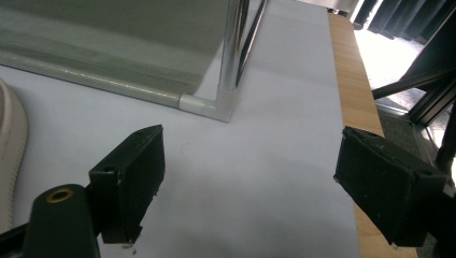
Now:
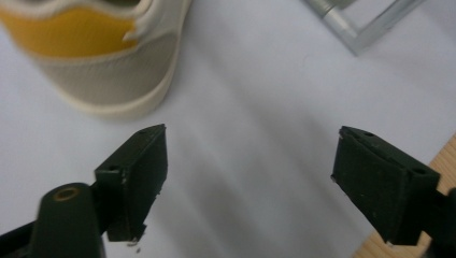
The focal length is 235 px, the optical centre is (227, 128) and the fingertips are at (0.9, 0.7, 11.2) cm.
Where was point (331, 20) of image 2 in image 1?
[187, 105]
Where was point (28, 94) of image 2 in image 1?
out of view
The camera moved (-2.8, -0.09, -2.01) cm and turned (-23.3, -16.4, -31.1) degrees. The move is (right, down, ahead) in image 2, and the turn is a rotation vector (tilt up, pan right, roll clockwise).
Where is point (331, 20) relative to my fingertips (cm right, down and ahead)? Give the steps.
Match in image 1: (187, 105)
Lens distortion: small
Without the rotation = (187, 105) rotated by (23.3, 16.4, 31.1) degrees = (300, 1)
Parallax in x = 300 - 331 = -31 px
Pixels from centre = 300 - 227 = 73 px
Depth = (focal length × move right - pixels from centre × move ahead) / parallax = (235 × (-2.8) - 73 × (-2.01)) / (-31) = (-658 - (-146.73)) / (-31) = -511.27 / (-31) = 16.5 cm
Right of the camera ≈ 7.4 cm
Down from the camera ≈ -7.7 cm
Offset = (right, down, depth) - fingertips = (7.4, -7.7, 16.5) - (0.9, 0.7, 11.2) = (6.5, -8.4, 5.3) cm
Between the fingers? no
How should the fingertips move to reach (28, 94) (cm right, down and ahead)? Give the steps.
Match in image 1: out of view, so can't triangulate
Depth by eye ≈ 13.1 cm
Right of the camera = (x - centre x) × depth / focal length = (28 - 227) × 13.1 / 235 = -11.1 cm
Down from the camera = (y - centre y) × depth / focal length = (94 - 128) × 13.1 / 235 = -1.9 cm
Offset = (right, down, depth) - fingertips = (-11.1, -1.9, 13.1) - (0.9, 0.7, 11.2) = (-12.0, -2.6, 1.9) cm
Between the fingers? no
